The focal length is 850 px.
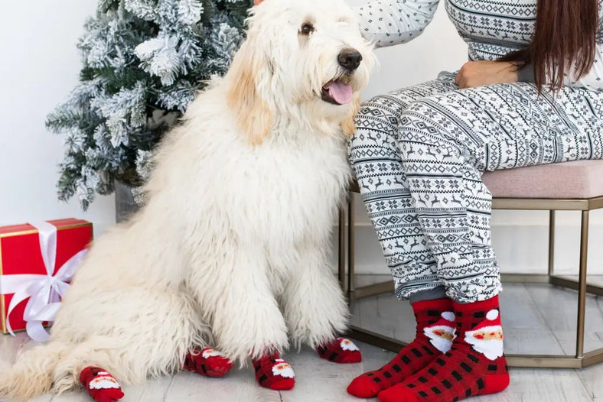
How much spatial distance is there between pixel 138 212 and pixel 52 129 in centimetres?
41

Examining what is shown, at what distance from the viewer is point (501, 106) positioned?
6.07ft

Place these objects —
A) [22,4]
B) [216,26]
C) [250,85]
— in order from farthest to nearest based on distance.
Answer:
[22,4]
[216,26]
[250,85]

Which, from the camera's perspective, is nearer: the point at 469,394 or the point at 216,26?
the point at 469,394

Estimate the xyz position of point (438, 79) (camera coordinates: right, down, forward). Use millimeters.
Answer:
(361, -321, 2231)

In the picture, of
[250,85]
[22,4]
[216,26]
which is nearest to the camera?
[250,85]

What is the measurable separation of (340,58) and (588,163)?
63cm

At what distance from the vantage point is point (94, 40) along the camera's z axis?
2.31m

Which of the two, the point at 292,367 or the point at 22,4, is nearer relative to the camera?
the point at 292,367

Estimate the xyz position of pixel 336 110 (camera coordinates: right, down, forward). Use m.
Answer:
(0.07, -0.19, 1.78)

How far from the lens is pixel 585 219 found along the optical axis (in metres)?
1.88

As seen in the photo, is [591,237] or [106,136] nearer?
[106,136]

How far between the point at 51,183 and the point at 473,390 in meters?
1.65

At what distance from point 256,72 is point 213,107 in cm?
17

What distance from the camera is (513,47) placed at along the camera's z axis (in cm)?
203

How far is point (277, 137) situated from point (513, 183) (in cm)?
54

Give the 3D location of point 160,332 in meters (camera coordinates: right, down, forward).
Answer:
(-0.32, 0.30, 1.93)

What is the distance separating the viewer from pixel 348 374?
1.96 meters

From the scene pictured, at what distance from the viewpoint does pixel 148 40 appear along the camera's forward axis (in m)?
2.20

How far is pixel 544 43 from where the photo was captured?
1.88m

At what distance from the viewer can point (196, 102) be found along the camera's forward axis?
6.38 feet

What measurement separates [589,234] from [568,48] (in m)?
1.07

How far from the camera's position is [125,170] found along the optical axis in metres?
2.52
